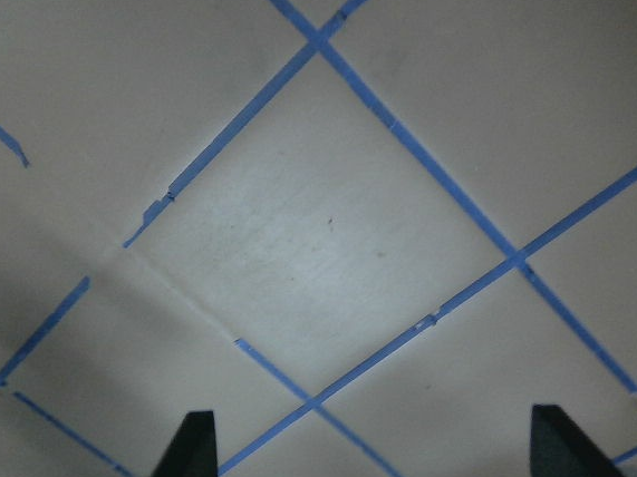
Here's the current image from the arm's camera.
the depth at the spot at x=493, y=95? Give it in mm. Just the number. Answer: 384
Camera distance of the spot at x=95, y=25? Give it in mm. Just the number. Answer: 396
By what amount is the spot at x=309, y=312 deeper than the spot at x=585, y=162? Give it in mm. Just the number. Answer: 86
Range to the spot at x=403, y=358? Give it in mm. Just the number. Answer: 491
